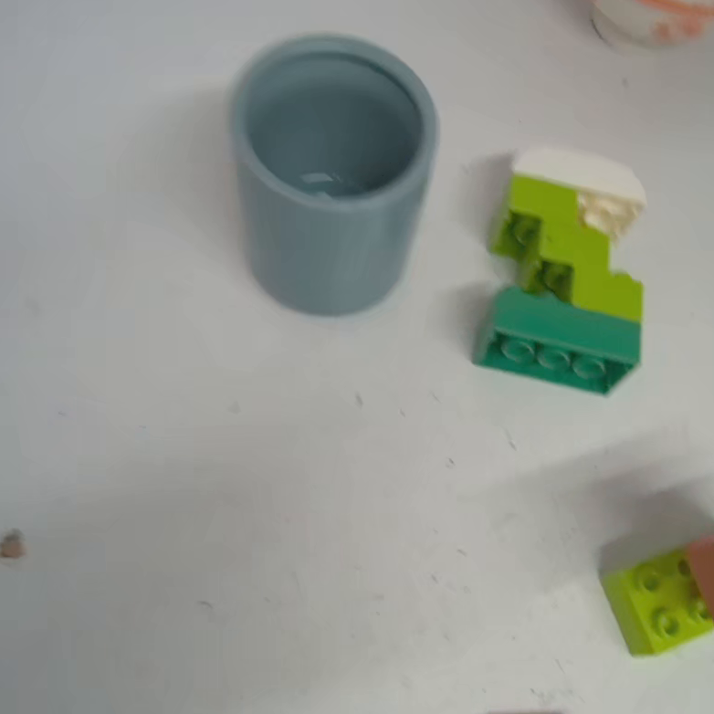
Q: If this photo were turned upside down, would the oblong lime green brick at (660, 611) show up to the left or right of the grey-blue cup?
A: left
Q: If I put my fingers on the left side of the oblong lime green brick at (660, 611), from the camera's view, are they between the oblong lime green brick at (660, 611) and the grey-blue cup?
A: yes
